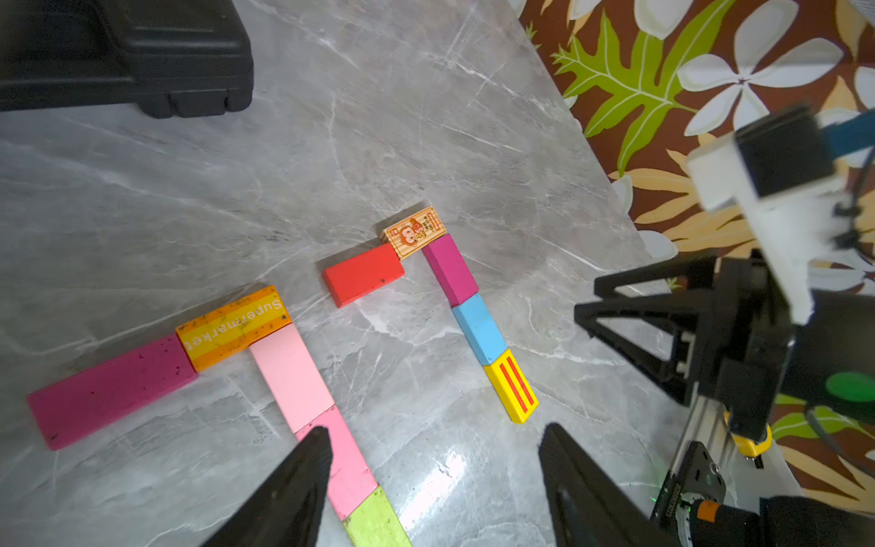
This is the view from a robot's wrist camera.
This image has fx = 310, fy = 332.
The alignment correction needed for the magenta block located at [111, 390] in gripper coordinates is 0.17 m left and 0.04 m down.
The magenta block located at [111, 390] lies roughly 0.18 m from the fingertips.
